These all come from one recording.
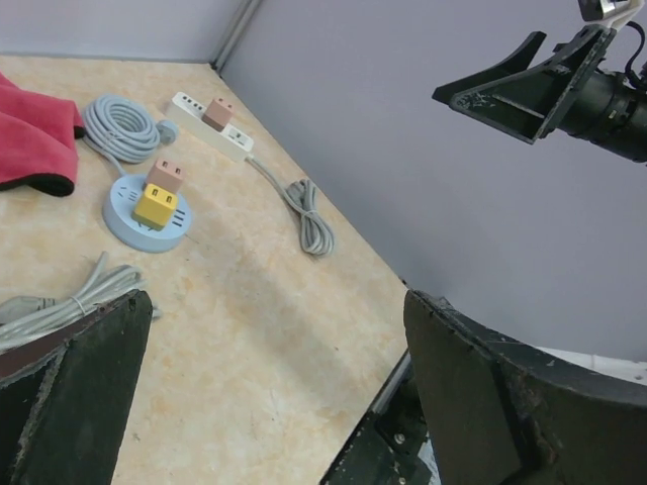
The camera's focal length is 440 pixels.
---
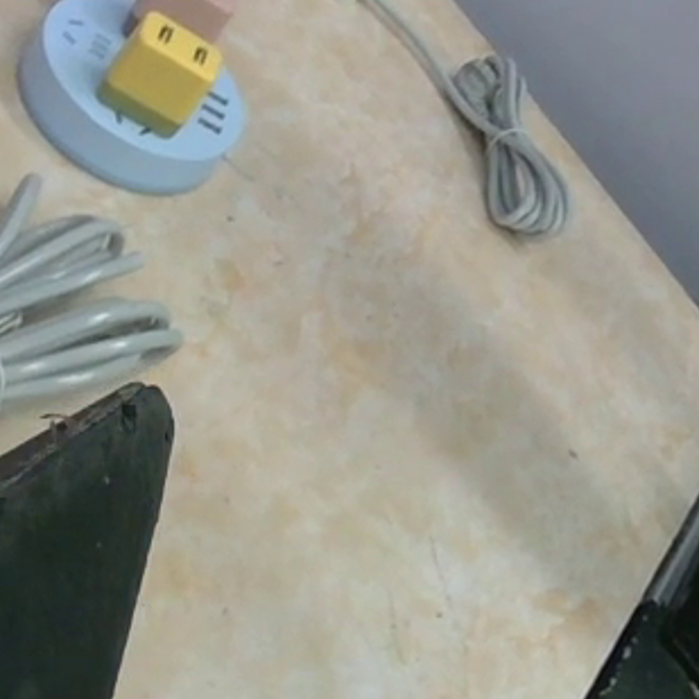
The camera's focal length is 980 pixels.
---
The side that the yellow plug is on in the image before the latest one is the left.
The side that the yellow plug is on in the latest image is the left.
